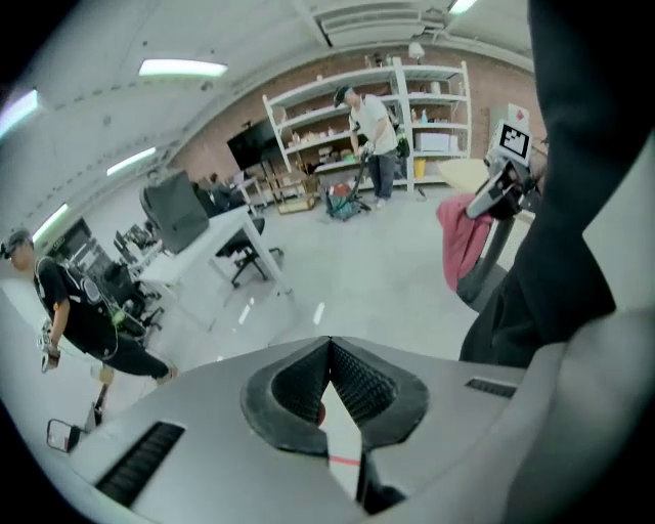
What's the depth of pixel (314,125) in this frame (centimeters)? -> 242.9 cm
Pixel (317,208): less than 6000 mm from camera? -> yes
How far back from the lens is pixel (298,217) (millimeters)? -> 2563 mm
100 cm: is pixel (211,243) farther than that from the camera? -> no
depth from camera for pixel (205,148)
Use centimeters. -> 288.9 cm
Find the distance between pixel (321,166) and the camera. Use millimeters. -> 2437 mm
